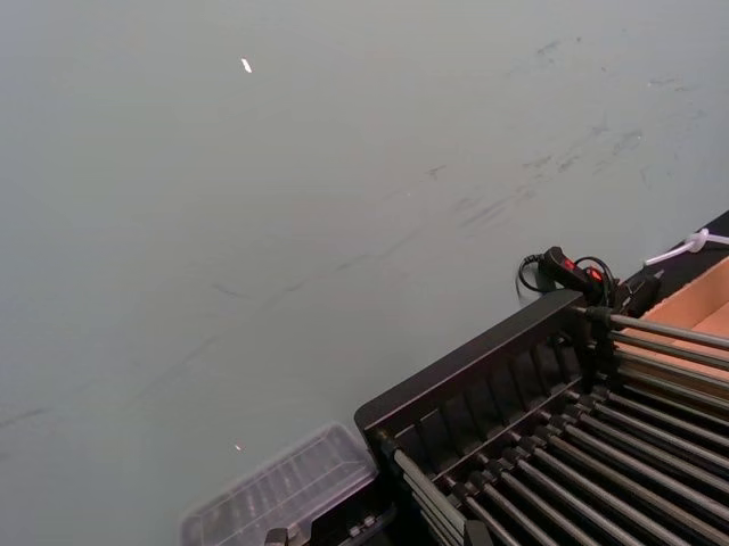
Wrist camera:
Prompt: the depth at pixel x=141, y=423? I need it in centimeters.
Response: 38.3cm.

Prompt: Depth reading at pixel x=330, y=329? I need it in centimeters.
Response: 42.0cm.

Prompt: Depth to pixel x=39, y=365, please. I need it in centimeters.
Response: 35.1cm.

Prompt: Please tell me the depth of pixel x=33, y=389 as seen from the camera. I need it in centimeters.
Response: 35.3cm.

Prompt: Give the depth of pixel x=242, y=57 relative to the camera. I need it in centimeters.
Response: 34.6cm.

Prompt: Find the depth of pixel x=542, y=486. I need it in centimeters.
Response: 31.9cm.

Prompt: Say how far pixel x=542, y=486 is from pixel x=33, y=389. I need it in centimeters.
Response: 39.5cm.

